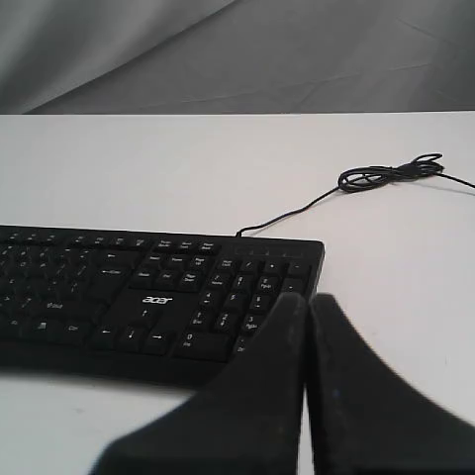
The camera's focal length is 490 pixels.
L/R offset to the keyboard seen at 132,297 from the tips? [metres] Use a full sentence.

To line the gripper up with the keyboard seen at 132,297, it needs to move 0.126 metres left.

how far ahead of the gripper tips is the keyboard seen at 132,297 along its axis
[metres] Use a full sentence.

The approach depth from the fingertips to the keyboard seen at 132,297 is about 0.228 metres.

